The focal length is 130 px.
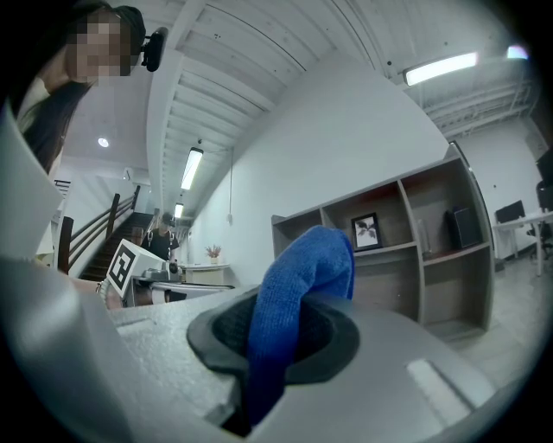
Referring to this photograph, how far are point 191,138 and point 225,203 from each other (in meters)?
1.313

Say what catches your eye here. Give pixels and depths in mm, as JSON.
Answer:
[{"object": "cloth", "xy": [302, 269], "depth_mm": 80}]

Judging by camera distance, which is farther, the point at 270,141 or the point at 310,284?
the point at 270,141

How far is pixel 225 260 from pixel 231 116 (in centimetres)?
206.0

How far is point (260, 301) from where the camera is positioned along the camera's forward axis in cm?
7.2

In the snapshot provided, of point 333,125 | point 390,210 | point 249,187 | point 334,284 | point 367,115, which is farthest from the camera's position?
point 249,187

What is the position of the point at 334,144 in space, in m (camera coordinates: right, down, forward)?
(0.355, -0.473, 0.706)

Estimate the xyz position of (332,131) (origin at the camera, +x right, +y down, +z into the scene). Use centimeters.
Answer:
(36.0, -58.8, 72.6)

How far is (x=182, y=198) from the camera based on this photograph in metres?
3.318

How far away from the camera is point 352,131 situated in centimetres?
61.9

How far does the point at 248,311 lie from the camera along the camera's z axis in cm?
7.5

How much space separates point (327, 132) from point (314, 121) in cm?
19.3

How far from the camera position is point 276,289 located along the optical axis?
0.236 feet

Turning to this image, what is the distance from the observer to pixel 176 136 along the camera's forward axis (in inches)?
63.54

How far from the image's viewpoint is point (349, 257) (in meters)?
0.106

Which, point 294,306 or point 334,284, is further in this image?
point 334,284

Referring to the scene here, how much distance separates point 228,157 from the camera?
6.939ft

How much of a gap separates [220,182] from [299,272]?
244.2 cm
